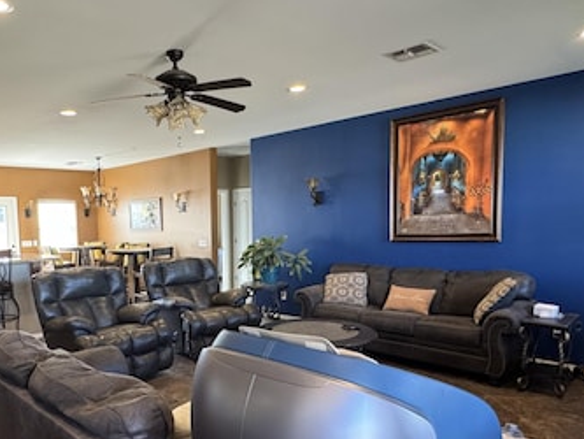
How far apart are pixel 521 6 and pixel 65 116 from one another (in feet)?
13.5

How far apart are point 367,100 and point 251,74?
1727mm

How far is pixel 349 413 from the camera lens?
921 mm

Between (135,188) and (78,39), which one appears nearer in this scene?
(78,39)

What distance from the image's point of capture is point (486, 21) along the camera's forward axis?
3404mm

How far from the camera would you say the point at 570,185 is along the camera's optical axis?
15.9 ft

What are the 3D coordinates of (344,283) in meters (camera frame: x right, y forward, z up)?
(0.55, 5.49, -0.78)

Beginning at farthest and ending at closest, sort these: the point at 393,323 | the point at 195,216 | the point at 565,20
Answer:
the point at 195,216 > the point at 393,323 > the point at 565,20

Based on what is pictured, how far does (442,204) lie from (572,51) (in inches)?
68.3

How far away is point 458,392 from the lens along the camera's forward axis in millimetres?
1092

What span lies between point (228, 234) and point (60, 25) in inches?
242

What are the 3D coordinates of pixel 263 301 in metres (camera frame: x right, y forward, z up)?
(-0.48, 7.02, -1.29)

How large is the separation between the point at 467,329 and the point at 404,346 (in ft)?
2.09

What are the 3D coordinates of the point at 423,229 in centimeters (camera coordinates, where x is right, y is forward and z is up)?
(138, 554, -15)

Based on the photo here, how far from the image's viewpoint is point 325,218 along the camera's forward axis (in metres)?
6.38

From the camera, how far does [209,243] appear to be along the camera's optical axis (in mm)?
7642

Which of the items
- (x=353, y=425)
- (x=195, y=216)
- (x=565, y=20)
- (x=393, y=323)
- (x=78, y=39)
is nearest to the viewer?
(x=353, y=425)

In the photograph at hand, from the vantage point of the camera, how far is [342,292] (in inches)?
214

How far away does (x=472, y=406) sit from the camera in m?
1.15

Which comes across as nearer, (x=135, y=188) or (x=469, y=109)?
(x=469, y=109)

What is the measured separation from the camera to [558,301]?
4902mm

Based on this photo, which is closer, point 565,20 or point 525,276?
point 565,20

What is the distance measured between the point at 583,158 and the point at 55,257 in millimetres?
7990
